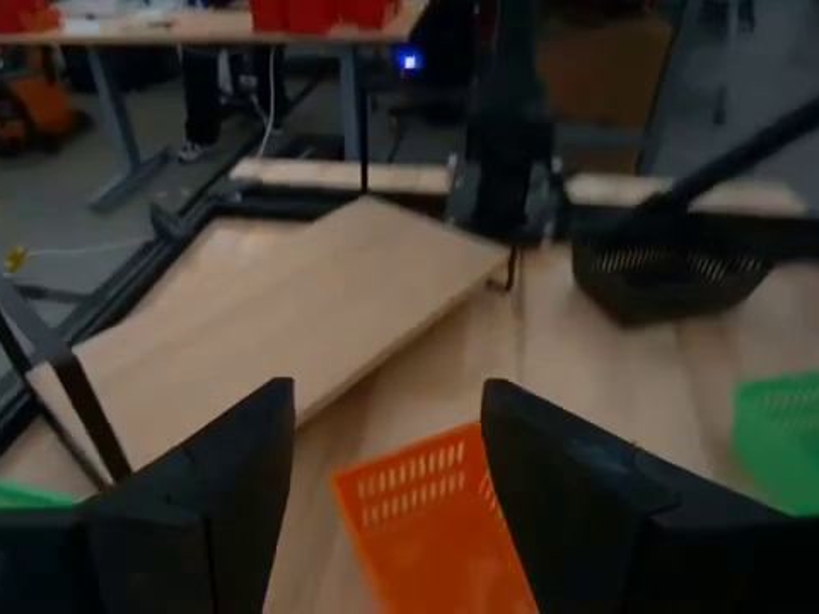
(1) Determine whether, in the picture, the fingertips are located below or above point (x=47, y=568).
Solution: Above.
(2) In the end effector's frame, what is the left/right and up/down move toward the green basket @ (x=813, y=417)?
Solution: Right 12.6 inches and down 5.8 inches.
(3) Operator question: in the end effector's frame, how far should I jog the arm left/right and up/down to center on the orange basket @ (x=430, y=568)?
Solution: Right 1.5 inches and down 8.0 inches.
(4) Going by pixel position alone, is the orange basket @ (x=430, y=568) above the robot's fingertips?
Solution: No.
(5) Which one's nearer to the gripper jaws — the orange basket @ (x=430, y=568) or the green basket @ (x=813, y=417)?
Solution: The orange basket.
